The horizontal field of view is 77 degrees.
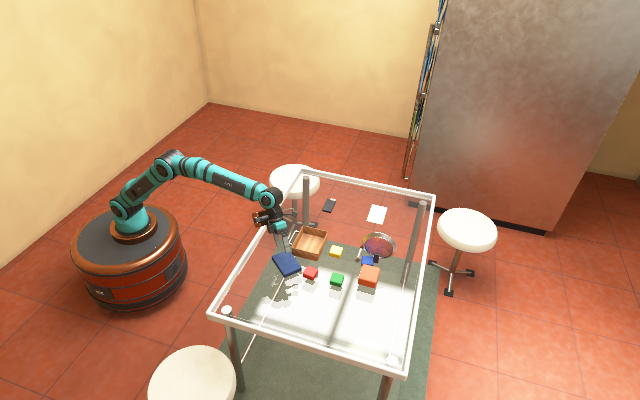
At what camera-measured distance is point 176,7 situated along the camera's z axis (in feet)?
12.582

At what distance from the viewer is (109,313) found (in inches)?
97.18

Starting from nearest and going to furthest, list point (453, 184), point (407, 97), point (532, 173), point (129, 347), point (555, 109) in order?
point (129, 347), point (555, 109), point (532, 173), point (453, 184), point (407, 97)

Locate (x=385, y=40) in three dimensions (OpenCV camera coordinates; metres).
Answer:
(0.602, -1.467, 3.700)

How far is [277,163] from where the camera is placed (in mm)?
3790

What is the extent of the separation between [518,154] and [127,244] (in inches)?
101.28

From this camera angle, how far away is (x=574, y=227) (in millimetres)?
3215

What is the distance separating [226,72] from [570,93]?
3318mm

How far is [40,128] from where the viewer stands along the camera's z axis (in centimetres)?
276.5

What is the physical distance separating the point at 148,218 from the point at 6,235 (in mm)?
1127

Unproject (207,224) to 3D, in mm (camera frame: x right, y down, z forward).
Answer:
(-870, 189, 3112)

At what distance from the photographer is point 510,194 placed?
9.717 feet

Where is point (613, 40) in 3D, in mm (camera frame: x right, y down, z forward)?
(1612, -876, 2209)

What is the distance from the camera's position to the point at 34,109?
8.838 ft

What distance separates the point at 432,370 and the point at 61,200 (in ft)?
9.446

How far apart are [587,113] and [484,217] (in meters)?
0.884

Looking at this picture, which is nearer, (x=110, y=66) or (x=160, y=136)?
(x=110, y=66)

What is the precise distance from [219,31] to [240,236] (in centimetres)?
235.6

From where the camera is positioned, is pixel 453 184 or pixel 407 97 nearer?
pixel 453 184

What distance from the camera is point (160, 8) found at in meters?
3.631

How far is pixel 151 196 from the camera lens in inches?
132.06

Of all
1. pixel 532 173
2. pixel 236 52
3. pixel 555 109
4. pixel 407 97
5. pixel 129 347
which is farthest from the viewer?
pixel 236 52

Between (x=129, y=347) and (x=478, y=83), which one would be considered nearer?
(x=129, y=347)
